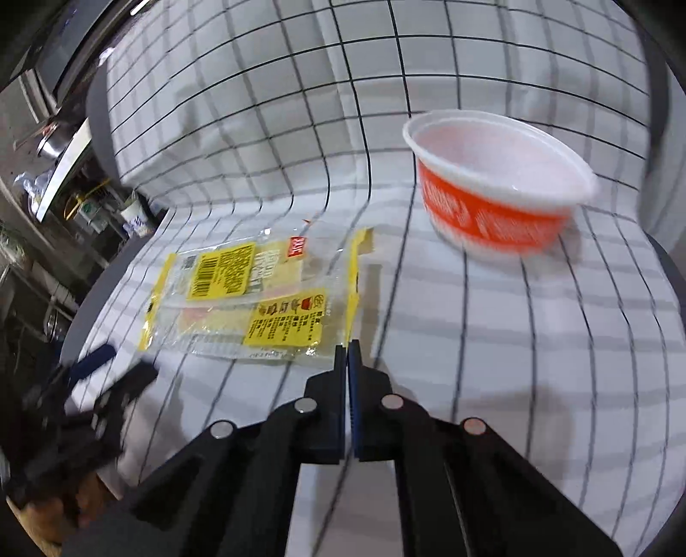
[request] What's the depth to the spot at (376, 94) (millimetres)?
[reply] Looks like 189 mm.
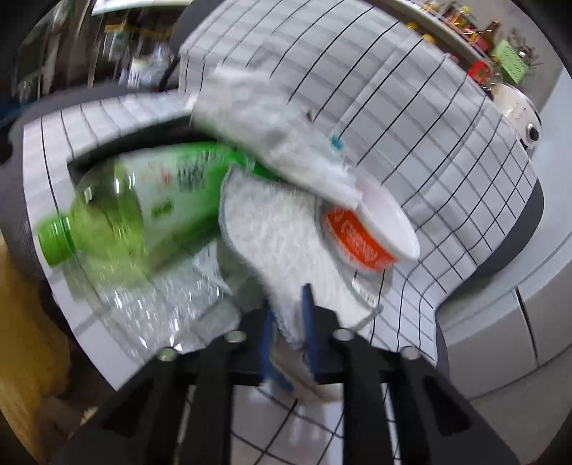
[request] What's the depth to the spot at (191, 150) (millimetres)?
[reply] Looks like 139 mm.
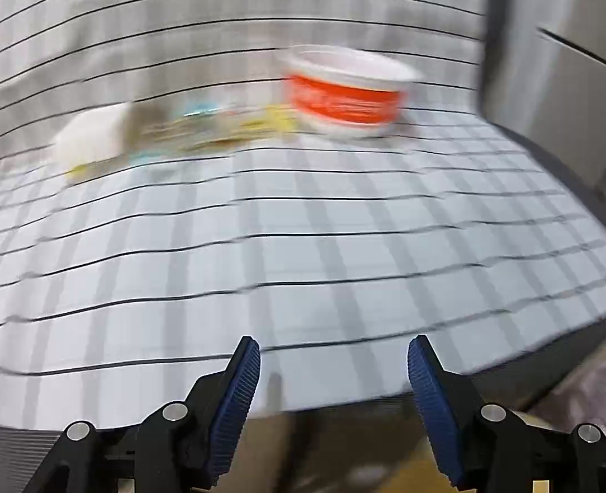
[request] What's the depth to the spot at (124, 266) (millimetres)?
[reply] Looks like 198 mm.
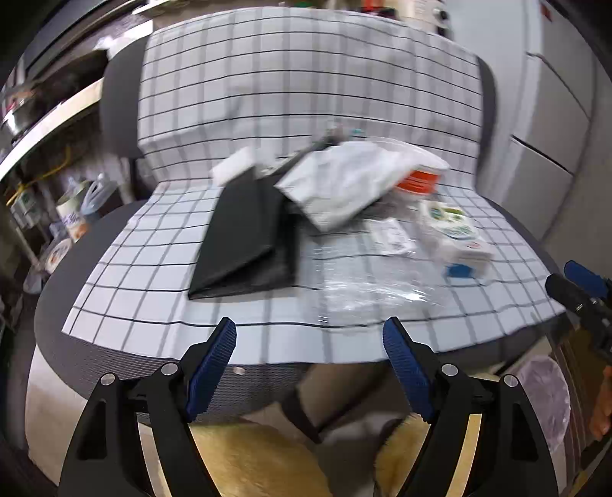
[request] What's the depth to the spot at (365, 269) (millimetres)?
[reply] Looks like 226 mm.
